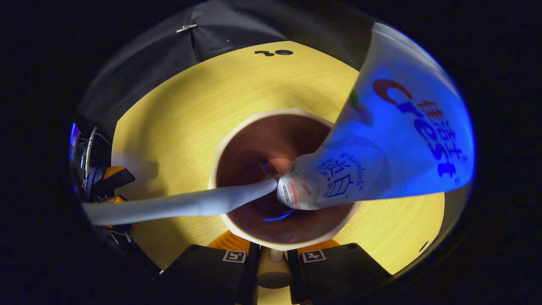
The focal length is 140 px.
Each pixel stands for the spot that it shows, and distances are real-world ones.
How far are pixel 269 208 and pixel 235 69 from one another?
1.129 feet

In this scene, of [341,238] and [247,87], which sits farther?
[247,87]

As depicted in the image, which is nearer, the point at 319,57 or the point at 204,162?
the point at 204,162

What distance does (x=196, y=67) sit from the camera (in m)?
0.300

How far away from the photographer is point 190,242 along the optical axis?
0.137m

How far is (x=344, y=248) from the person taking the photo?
58 mm

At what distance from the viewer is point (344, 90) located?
8.39 inches

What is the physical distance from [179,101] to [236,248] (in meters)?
0.335

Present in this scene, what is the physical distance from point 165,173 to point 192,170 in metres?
0.064

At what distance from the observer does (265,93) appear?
0.219 meters

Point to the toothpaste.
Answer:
(381,152)

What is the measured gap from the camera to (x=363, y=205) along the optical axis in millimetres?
143

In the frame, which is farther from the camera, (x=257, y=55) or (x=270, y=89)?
(x=257, y=55)

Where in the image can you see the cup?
[237,131]

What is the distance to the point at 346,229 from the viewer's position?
0.139 m

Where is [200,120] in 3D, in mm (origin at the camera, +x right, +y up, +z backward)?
(-128, 73, -211)

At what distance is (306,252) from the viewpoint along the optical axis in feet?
0.208

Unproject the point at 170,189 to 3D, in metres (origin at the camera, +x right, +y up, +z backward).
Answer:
(-0.164, -0.062, -0.169)

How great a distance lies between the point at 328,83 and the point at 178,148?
0.318 m
